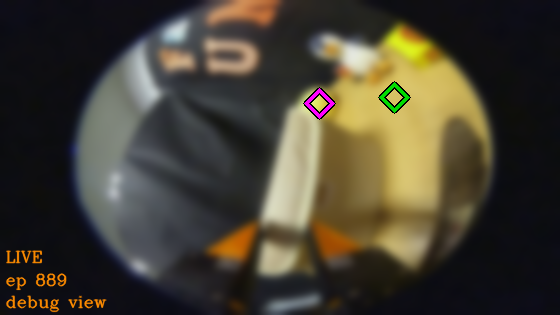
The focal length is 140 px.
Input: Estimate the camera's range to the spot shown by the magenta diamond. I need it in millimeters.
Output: 420 mm
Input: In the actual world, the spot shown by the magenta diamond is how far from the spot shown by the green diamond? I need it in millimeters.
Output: 251 mm
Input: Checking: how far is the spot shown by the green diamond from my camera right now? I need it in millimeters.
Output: 218 mm
